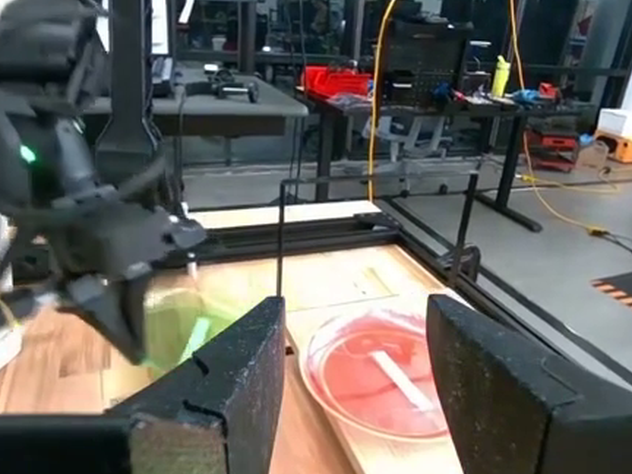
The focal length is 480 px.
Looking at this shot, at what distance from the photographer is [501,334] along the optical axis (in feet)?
0.275

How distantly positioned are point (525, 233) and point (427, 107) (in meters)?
1.187

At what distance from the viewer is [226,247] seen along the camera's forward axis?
64.8 cm

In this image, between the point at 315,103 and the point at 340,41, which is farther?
the point at 340,41

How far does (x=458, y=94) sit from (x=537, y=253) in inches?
41.28

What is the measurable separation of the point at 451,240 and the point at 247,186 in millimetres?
1419

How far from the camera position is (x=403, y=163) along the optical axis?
349.6cm

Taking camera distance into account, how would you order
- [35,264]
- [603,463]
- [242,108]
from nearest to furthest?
[603,463]
[35,264]
[242,108]

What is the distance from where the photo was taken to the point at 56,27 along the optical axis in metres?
0.320

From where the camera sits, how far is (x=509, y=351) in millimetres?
77

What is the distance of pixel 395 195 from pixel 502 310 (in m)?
2.929

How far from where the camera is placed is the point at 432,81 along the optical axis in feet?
7.525

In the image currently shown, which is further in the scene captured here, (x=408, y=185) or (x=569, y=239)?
(x=408, y=185)

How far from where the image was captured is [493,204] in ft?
11.021

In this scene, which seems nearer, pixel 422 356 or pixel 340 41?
pixel 422 356

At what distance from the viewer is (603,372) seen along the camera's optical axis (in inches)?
71.32

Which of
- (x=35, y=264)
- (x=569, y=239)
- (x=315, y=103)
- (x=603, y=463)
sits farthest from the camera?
(x=569, y=239)

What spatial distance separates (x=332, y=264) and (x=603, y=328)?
192.6cm

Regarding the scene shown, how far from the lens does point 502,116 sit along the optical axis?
263.5 cm

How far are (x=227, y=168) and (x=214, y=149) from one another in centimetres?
18.0

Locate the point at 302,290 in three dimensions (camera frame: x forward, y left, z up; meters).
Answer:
(0.588, 0.017, -0.066)

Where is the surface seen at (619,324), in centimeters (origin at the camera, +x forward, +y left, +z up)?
(213.1, -136.2, -39.1)

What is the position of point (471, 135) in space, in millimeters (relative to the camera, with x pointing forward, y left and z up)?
(4132, -1352, 883)
